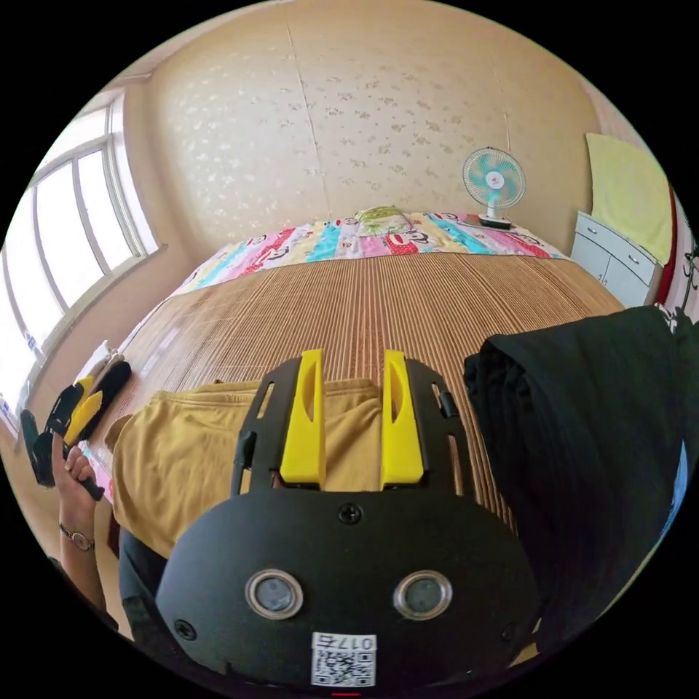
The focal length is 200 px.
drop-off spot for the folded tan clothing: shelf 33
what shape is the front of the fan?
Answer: the front of the fan is round.
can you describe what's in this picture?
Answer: a black and yellow gripper is held over a bed with tan and black clothes on it, with a fan at the far side, a window on the left and a person's hand at the lower left.
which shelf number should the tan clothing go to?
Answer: shelf 33
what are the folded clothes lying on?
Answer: they're on a bed covered with a brown slatted mat.
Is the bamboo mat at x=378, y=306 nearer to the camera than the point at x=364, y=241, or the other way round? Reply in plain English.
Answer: The nearer one is the bamboo mat.
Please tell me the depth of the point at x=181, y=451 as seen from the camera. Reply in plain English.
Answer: Roughly 281 mm.
